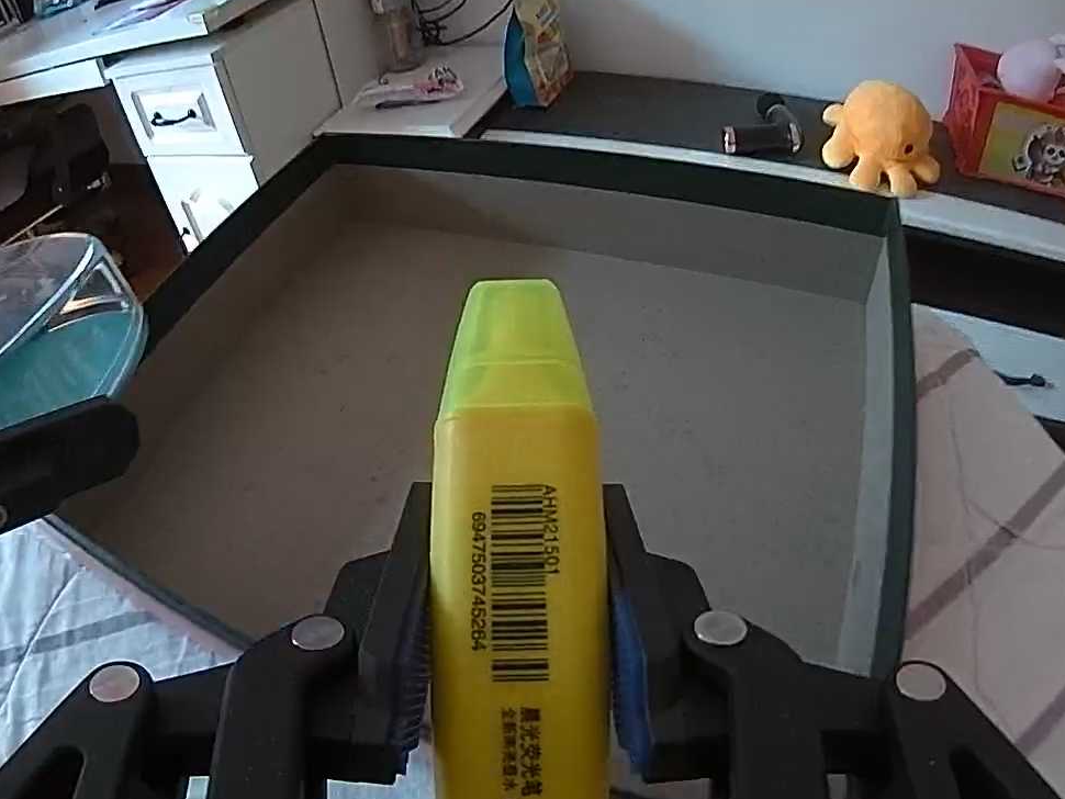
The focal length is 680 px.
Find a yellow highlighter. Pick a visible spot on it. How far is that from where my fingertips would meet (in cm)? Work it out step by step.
Where the fingertips would meet: pixel (517, 525), depth ≈ 12.9 cm
Yellow highlighter: pixel (515, 589), depth ≈ 8.6 cm
Forward = object depth − fingertip depth = 8.6 − 12.9 = -4.3 cm
Right of the fingertips ≈ -0.1 cm
Down from the fingertips ≈ -0.3 cm
Distance = √(forward² + right² + down²) = √((-4.3)² + (-0.1)² + (-0.3)²) = 4.3 cm
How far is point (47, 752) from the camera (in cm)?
5.0
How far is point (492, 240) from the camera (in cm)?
33.6
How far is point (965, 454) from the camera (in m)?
0.211
